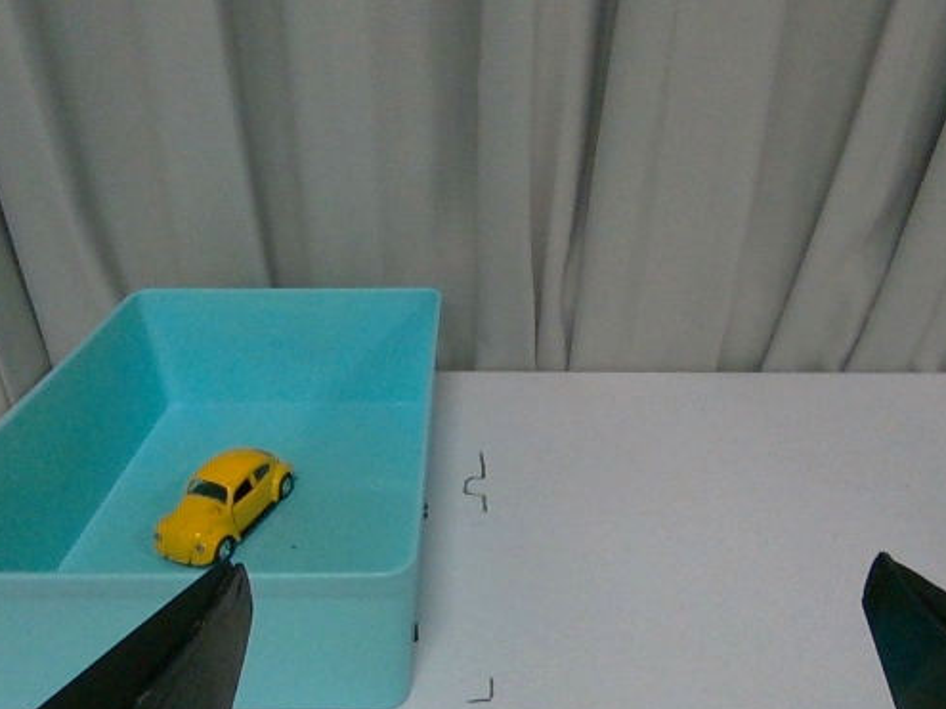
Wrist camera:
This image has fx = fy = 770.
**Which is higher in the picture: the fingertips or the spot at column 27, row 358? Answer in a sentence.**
The spot at column 27, row 358 is higher in the picture.

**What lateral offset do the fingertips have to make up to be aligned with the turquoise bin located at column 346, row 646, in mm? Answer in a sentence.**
The left/right displacement of the turquoise bin located at column 346, row 646 relative to the tool tip is 69 millimeters left.

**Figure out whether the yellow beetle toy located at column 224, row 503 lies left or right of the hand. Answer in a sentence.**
To center on the yellow beetle toy located at column 224, row 503, the arm must translate left.

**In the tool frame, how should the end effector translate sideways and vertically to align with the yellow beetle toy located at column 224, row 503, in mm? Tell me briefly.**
Move the gripper 158 millimeters left and 206 millimeters down.

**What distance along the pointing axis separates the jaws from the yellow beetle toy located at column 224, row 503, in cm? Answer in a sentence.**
Along where the gripper points, the separation between its tips and the yellow beetle toy located at column 224, row 503 is 28.5 centimeters.

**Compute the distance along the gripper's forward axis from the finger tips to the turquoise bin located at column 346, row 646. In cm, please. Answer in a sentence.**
Depth-wise, along the approach, the turquoise bin located at column 346, row 646 lies in front of the fingers by 17.4 centimeters.

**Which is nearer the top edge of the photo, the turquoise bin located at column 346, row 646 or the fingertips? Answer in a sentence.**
The fingertips are nearer the top of the photo than the turquoise bin located at column 346, row 646.

